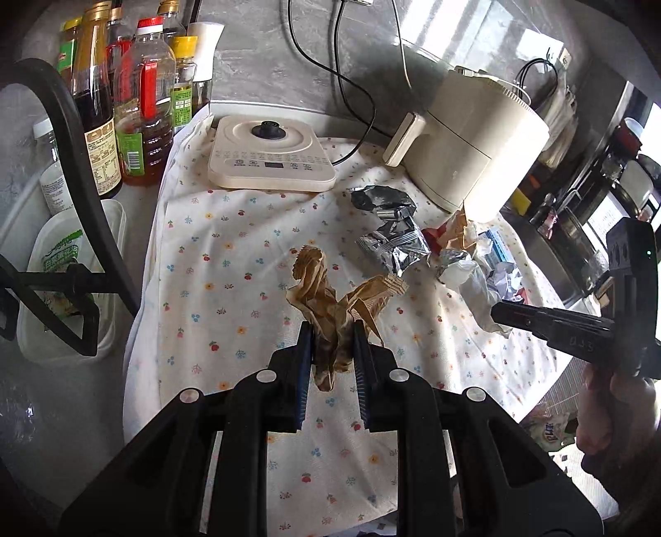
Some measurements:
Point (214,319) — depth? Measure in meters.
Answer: 0.187 m.
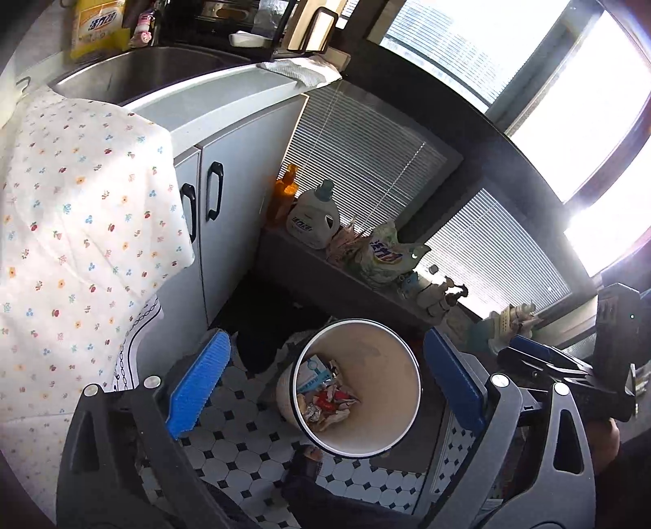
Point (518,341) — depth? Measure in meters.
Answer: 0.217 m.
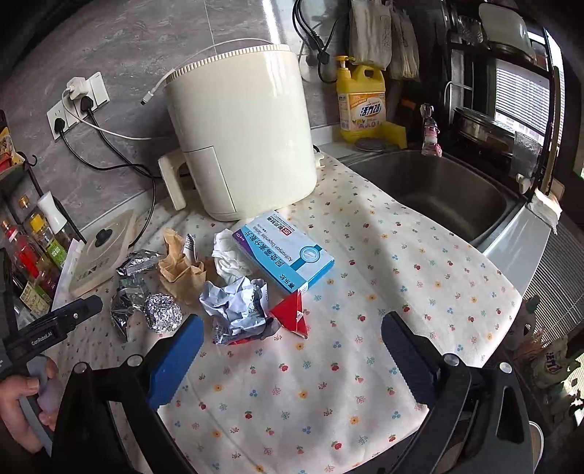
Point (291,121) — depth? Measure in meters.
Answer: 0.273 m.
